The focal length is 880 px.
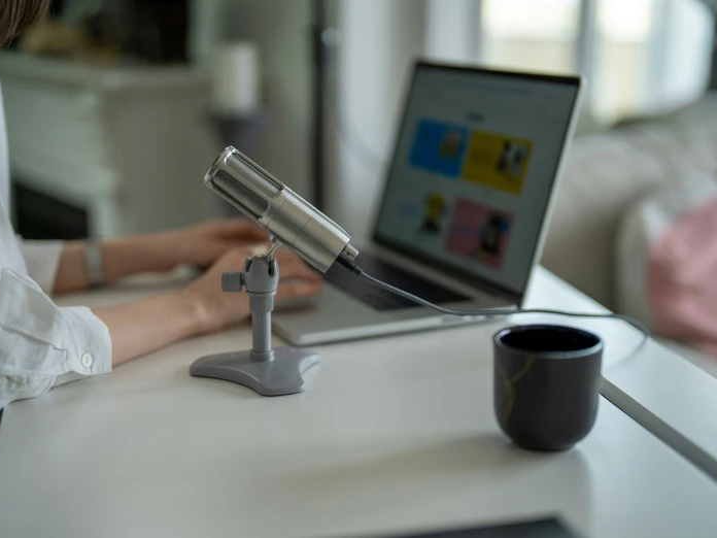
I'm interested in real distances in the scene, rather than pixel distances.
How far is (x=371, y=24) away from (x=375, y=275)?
49.9 inches

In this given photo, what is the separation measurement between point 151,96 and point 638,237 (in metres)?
1.58

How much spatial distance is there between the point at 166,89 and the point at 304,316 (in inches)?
71.8

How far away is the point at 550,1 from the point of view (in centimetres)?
243

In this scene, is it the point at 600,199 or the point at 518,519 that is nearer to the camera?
the point at 518,519

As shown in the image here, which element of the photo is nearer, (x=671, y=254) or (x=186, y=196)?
(x=671, y=254)

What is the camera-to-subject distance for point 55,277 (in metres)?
1.11

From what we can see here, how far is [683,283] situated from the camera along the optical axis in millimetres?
1572

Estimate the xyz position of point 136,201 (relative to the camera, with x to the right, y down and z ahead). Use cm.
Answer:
(-67, -21, 267)

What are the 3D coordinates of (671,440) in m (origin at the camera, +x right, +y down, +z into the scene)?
(0.26, 0.14, 0.74)

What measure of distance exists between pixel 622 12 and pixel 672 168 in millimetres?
752

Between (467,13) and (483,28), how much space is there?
9 centimetres

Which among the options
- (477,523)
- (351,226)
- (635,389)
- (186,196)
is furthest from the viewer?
(186,196)

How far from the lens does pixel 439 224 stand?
3.86ft

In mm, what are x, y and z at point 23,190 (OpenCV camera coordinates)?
(-1283, -302, 3362)

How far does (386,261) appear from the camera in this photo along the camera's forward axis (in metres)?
1.25

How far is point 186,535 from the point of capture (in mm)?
594

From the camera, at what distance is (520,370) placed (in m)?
0.68

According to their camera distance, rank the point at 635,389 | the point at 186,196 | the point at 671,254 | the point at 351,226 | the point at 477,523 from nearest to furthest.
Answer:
the point at 477,523 < the point at 635,389 < the point at 671,254 < the point at 351,226 < the point at 186,196

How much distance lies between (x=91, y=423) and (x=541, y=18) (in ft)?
6.65

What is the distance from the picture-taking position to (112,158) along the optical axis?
262 cm

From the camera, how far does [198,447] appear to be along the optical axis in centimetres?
71
